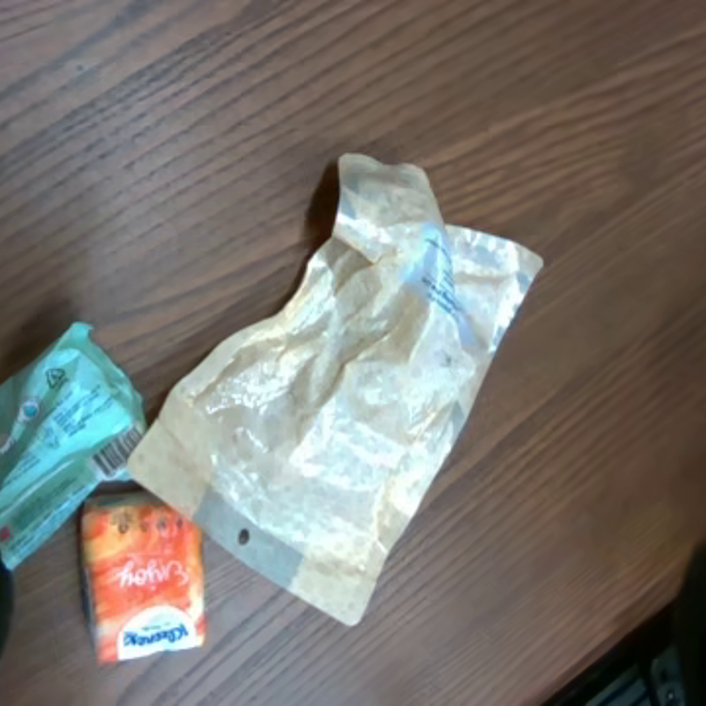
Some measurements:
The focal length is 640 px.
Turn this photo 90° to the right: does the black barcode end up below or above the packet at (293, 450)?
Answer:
above
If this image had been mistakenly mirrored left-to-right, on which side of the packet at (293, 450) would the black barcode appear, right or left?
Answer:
right
